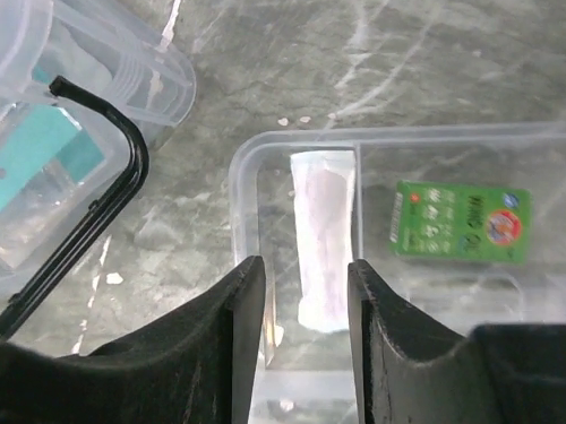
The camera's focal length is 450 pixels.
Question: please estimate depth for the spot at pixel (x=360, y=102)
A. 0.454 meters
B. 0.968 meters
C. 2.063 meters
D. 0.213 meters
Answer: D. 0.213 meters

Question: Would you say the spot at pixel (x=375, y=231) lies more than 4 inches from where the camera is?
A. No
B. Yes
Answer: B. Yes

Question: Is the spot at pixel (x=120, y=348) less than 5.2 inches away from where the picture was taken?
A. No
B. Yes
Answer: B. Yes

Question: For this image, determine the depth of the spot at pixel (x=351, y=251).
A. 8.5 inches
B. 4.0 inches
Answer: A. 8.5 inches

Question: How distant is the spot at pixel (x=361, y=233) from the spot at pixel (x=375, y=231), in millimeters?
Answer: 7 millimeters

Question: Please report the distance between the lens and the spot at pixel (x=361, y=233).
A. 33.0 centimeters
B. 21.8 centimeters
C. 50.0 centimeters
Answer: B. 21.8 centimeters

